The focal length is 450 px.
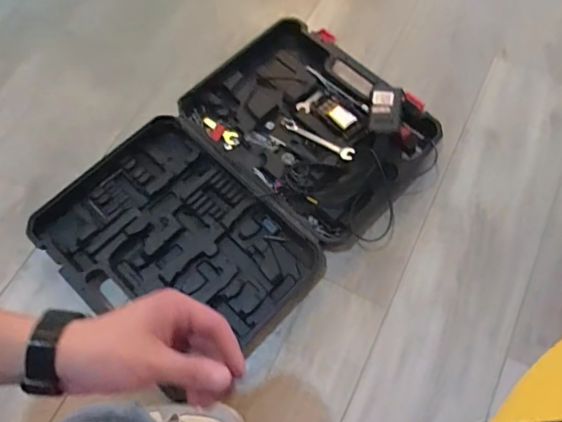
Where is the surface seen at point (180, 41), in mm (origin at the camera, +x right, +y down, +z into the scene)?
(-220, -370, 981)

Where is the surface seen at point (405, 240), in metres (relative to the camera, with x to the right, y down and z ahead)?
(0.222, 0.052, 0.802)

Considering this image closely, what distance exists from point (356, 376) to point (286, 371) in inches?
4.51

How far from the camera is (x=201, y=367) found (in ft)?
1.077

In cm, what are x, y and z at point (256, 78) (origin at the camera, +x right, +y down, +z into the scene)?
(-5.0, -26.7, 90.7)

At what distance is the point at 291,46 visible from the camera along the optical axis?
91.0cm

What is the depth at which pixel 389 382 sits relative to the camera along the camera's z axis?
72.4cm

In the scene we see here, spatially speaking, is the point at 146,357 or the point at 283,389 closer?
the point at 146,357

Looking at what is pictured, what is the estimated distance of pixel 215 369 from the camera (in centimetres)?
33.0

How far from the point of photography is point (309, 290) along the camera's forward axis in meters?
0.766

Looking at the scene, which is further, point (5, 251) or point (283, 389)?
point (5, 251)

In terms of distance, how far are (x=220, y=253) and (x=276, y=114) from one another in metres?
0.295

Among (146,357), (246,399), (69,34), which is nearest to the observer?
(146,357)

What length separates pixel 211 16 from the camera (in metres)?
1.008

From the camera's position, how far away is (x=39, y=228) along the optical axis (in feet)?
2.516

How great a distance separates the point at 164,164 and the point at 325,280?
14.22 inches

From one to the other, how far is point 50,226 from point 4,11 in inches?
22.41

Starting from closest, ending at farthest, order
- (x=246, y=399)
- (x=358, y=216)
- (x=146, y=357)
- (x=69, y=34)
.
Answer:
1. (x=146, y=357)
2. (x=246, y=399)
3. (x=358, y=216)
4. (x=69, y=34)

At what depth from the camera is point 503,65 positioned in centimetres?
91.6

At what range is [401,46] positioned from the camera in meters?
0.941

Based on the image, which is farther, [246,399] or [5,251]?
[5,251]

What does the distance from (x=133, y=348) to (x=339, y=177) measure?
555mm

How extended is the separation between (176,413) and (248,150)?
18.22 inches
